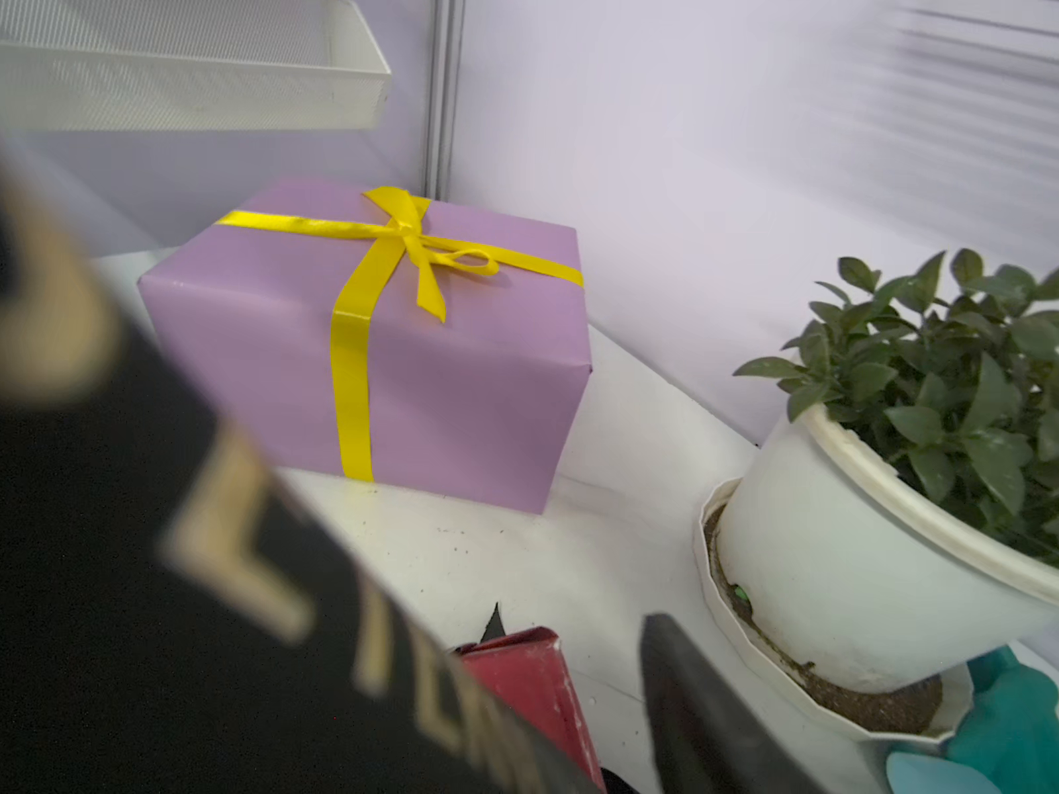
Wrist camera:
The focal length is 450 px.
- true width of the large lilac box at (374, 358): 23.6 cm
